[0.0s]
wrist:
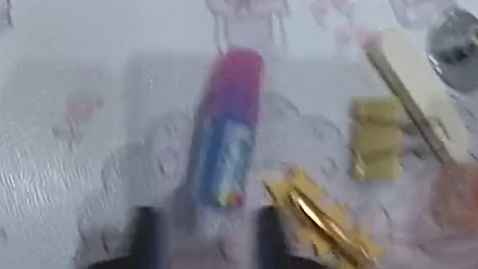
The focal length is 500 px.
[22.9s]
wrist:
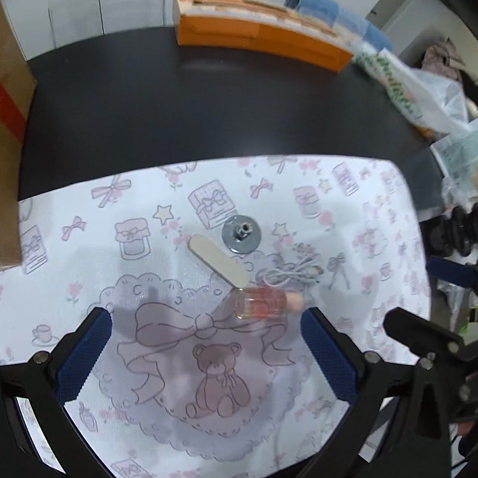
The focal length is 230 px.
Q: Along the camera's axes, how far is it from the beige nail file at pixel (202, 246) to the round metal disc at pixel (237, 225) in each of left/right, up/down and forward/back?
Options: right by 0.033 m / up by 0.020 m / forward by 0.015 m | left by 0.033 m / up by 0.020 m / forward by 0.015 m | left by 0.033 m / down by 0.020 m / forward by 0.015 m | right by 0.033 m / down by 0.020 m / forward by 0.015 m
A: right by 0.033 m / up by 0.020 m / forward by 0.015 m
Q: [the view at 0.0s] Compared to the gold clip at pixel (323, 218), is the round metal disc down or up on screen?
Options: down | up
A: up
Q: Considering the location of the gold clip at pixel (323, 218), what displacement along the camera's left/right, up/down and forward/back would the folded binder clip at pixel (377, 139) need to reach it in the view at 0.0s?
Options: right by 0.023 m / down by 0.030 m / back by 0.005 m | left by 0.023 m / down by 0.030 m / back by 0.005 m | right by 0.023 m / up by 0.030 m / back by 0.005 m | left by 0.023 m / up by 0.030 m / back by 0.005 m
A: left by 0.023 m / down by 0.030 m / back by 0.005 m
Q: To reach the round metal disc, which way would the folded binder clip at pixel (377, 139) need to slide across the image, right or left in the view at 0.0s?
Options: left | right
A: right
